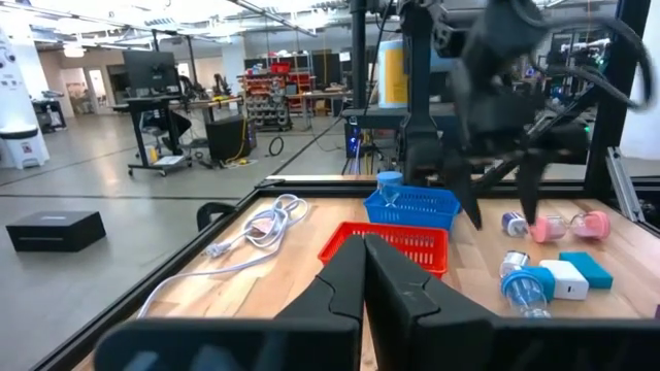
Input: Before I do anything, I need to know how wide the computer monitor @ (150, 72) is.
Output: 20 in
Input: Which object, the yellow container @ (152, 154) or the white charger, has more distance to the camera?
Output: The yellow container
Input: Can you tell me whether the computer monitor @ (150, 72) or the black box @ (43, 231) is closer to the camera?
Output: The black box
